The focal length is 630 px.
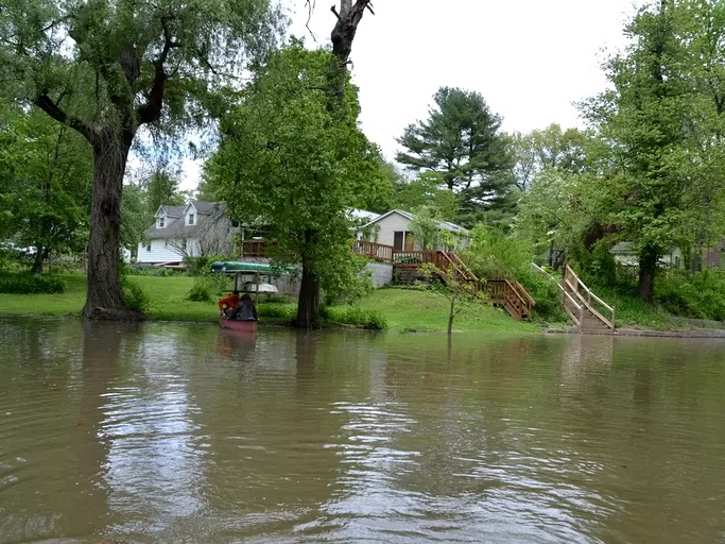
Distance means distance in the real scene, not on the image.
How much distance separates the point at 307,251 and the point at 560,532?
16544 mm

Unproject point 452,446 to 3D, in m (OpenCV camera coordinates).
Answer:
(0.86, 1.65, 5.91)

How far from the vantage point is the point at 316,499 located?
431cm

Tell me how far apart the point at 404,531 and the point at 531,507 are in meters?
1.05

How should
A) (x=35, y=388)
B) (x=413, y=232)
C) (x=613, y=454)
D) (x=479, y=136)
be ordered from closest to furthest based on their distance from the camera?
(x=613, y=454), (x=35, y=388), (x=413, y=232), (x=479, y=136)

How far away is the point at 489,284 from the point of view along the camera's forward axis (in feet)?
101

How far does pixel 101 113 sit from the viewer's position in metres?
16.3

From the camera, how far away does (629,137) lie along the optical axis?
3189cm

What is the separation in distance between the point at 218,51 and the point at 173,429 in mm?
13868

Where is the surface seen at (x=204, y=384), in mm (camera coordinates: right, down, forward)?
(-2230, 1580, 8894)

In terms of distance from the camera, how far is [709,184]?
100 feet

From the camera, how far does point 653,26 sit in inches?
1265

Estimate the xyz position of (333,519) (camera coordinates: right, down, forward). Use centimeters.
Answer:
(-18, 156, 396)

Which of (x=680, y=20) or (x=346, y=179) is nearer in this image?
(x=346, y=179)

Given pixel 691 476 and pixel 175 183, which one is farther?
pixel 175 183

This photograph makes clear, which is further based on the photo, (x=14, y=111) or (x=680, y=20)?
(x=680, y=20)

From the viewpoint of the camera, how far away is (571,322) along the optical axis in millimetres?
28893

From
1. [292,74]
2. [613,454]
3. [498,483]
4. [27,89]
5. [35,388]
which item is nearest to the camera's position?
[498,483]

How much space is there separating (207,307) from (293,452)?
21181 millimetres

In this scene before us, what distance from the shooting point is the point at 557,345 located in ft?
63.9

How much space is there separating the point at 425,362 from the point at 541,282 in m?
20.2

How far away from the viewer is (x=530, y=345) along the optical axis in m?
18.7

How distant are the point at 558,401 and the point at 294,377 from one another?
4023mm
